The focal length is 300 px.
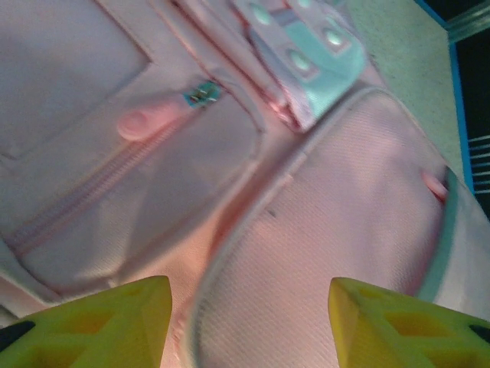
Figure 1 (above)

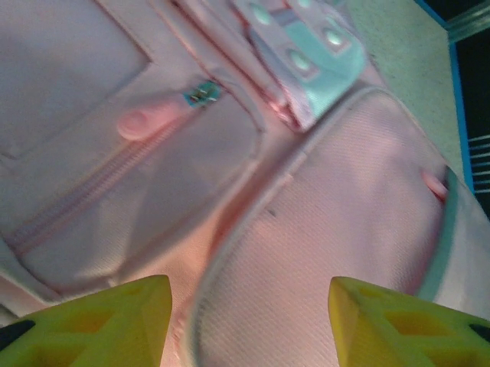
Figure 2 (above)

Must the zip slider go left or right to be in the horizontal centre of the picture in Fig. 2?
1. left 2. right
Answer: 2
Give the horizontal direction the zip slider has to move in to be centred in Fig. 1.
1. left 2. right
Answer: 2
